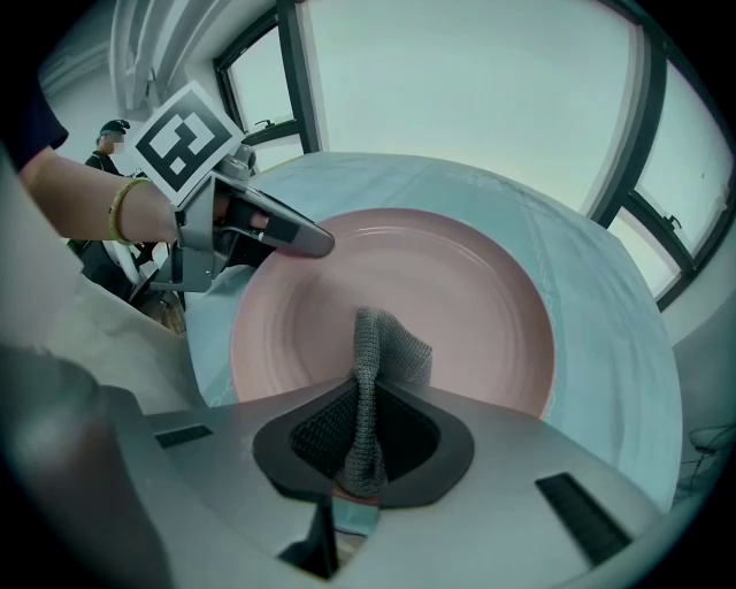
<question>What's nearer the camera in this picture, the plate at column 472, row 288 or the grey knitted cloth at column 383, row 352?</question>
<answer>The grey knitted cloth.</answer>
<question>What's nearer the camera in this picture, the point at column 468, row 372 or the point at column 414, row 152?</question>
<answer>The point at column 468, row 372.</answer>
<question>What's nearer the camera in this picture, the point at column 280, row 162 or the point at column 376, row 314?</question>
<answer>The point at column 376, row 314.</answer>
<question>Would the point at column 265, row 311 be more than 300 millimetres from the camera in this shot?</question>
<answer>No.</answer>
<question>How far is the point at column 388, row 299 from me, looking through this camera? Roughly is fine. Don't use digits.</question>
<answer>One hundred sixty-three millimetres.</answer>
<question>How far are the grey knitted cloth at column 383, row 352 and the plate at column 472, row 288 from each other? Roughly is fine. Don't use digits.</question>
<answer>One hundred eleven millimetres.</answer>
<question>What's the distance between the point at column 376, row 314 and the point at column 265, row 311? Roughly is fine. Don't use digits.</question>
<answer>Ninety-eight millimetres.</answer>
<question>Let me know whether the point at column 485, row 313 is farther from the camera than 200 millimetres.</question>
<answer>No.</answer>
